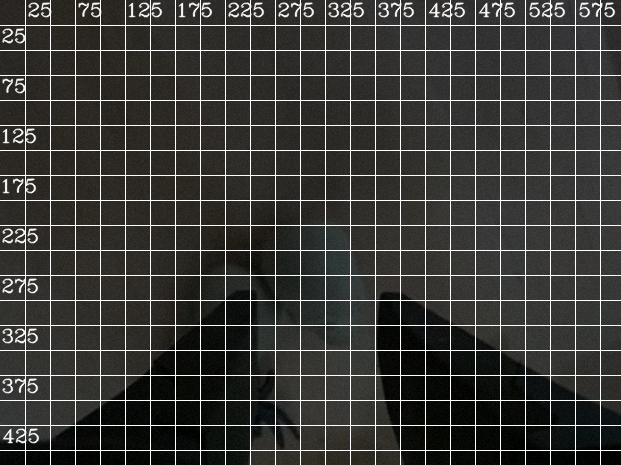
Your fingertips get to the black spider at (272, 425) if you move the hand 1.1 cm to the left, 4.4 cm down and 2.4 cm forward.
